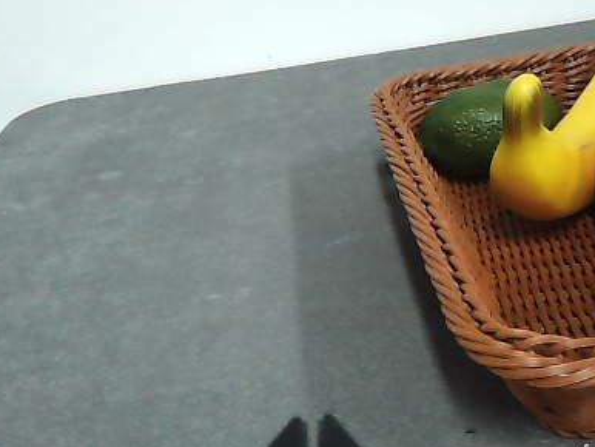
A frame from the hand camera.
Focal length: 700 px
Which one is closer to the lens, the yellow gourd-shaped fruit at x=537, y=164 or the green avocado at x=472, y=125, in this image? It looks like the yellow gourd-shaped fruit is nearer.
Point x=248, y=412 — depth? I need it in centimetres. Point x=248, y=412 sits about 29.9 centimetres away.
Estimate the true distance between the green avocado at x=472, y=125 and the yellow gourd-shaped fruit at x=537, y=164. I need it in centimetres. That's roughly 9.1 centimetres.
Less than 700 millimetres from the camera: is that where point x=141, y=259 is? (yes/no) Yes
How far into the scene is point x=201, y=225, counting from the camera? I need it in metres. 0.457 metres from the camera.
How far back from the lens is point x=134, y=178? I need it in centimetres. That's 54.0 centimetres.
